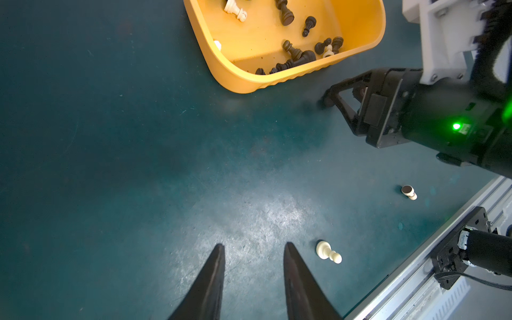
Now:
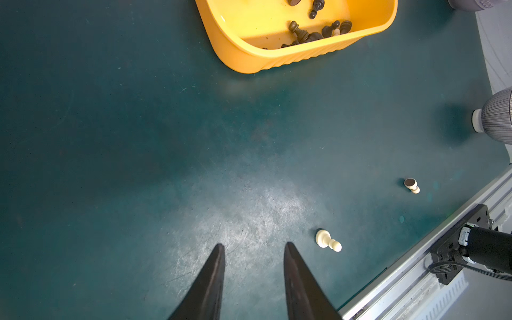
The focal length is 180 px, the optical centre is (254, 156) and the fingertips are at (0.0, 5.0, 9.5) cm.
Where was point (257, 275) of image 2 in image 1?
[260, 289]
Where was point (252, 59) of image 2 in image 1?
[246, 83]
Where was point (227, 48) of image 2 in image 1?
[222, 72]
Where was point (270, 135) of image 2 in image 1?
[268, 151]
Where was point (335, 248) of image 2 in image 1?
[335, 259]
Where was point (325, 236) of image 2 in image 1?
[325, 248]
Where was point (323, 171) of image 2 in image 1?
[321, 183]
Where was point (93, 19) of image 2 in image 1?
[96, 50]
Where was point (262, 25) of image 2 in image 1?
[257, 46]
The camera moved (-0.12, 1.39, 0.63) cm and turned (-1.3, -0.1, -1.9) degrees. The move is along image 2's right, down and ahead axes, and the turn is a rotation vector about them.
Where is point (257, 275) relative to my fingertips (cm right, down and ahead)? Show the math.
In image 1: (260, 289)
Lens distortion: small
With the camera's turn undone = (260, 289) rotated by (1.3, 0.1, 1.9) degrees = (256, 283)
Parallax in y = 283 - 275 = 8 px, too small to triangulate
Depth by eye ~ 21.2 cm
Right of the camera ~ 0.4 cm
Down from the camera ~ 13.2 cm
Offset = (right, down, depth) - fingertips = (0.4, 13.2, 21.2) - (0.0, 5.0, 9.5) = (0.4, 8.2, 11.7) cm
Between the fingers? no
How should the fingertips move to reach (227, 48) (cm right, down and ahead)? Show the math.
In image 1: (222, 72)
Lens distortion: small
With the camera's turn undone = (222, 72) rotated by (1.3, 0.1, 1.9) degrees = (225, 66)
Parallax in y = 66 - 48 = 18 px
Pixels from centre = 66 - 156 = -90 px
Depth = (focal length * move down - pixels from centre * move ahead) / parallax = (180 * 1.39 - (-90) * 0.63) / 18 = (250.2 - (-56.7)) / 18 = 306.9 / 18 = 17.0 cm
Right of the camera ~ -2.6 cm
Down from the camera ~ -9.5 cm
Offset = (right, down, depth) - fingertips = (-2.6, -9.5, 17.0) - (0.0, 5.0, 9.5) = (-2.6, -14.5, 7.5) cm
Between the fingers? no
